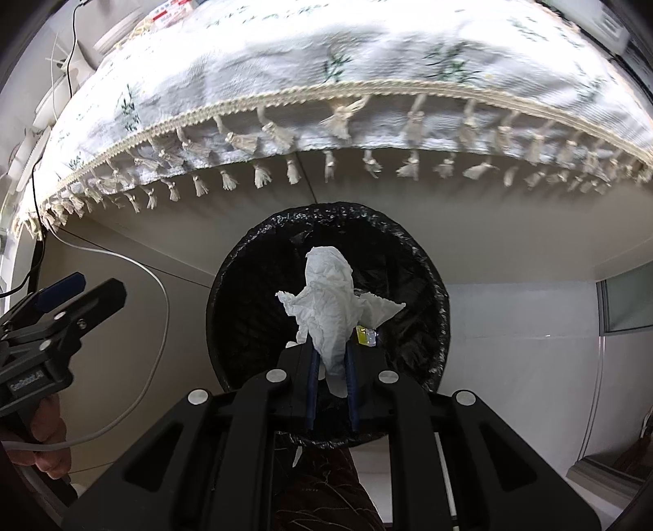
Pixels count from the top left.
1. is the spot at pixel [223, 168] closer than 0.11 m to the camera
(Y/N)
N.
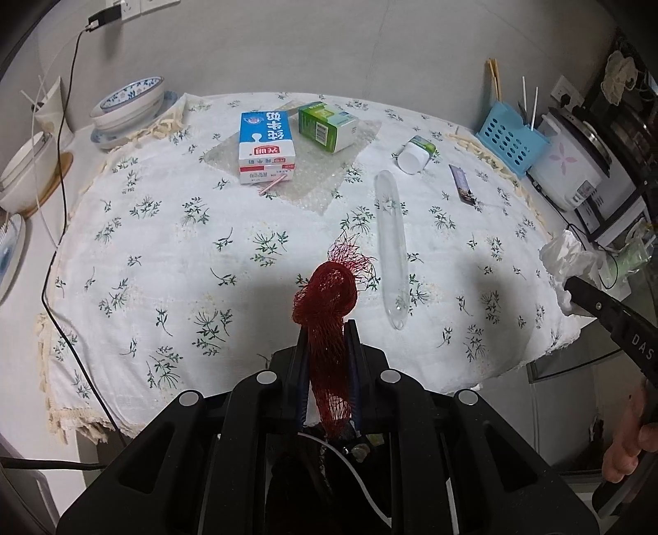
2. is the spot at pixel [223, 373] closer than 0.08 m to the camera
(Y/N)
N.
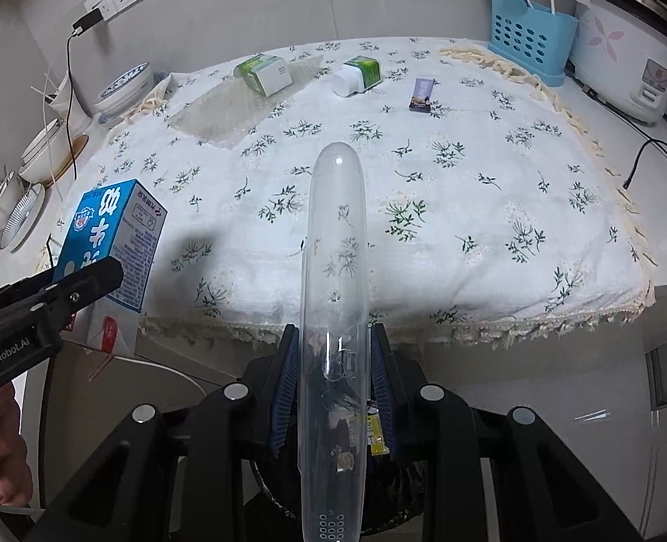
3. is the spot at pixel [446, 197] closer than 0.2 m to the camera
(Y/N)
N.
